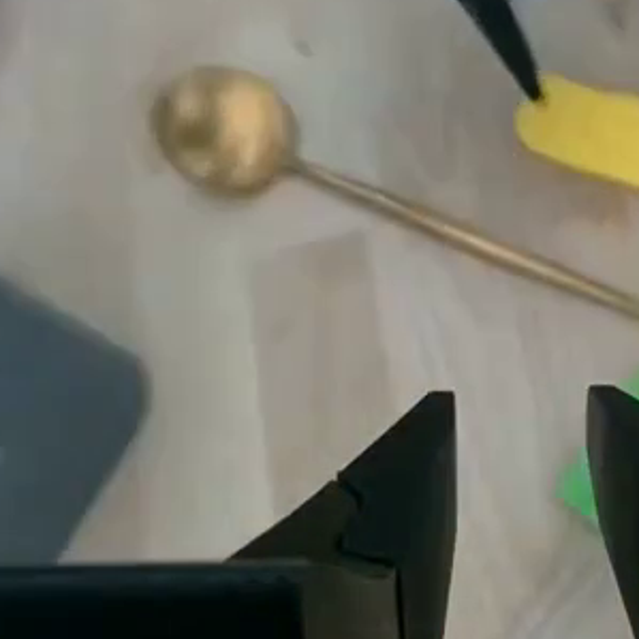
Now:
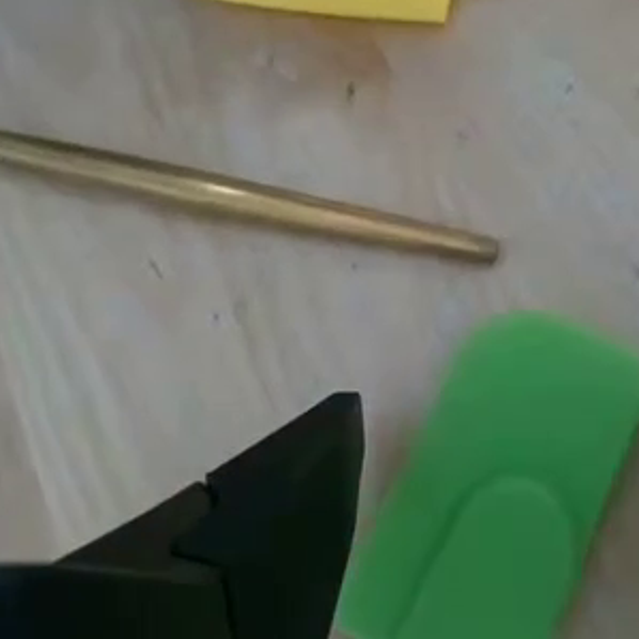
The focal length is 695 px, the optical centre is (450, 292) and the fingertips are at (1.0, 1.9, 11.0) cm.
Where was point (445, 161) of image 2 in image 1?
out of view
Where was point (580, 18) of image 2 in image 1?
out of view
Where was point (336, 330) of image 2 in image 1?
[574, 350]
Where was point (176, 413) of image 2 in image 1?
[480, 377]
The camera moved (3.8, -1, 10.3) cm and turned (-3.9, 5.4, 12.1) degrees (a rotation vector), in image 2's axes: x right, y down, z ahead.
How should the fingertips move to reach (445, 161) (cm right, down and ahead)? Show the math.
In image 1: out of view, so can't triangulate
Estimated depth ~ 11.8 cm
Right of the camera = (x - centre x) * depth / focal length = (445 - 450) * 11.8 / 695 = -0.1 cm
Down from the camera = (y - centre y) * depth / focal length = (161 - 292) * 11.8 / 695 = -2.2 cm
Offset = (right, down, depth) - fingertips = (-0.1, -2.2, 11.8) - (1.0, 1.9, 11.0) = (-1.1, -4.1, 0.8) cm
Between the fingers? no
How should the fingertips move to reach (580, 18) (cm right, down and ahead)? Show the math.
In image 1: out of view, so can't triangulate
Estimated depth ~ 12.0 cm
Right of the camera = (x - centre x) * depth / focal length = (580 - 450) * 12.0 / 695 = 2.2 cm
Down from the camera = (y - centre y) * depth / focal length = (18 - 292) * 12.0 / 695 = -4.7 cm
Offset = (right, down, depth) - fingertips = (2.2, -4.7, 12.0) - (1.0, 1.9, 11.0) = (1.2, -6.6, 1.0) cm
Between the fingers? no
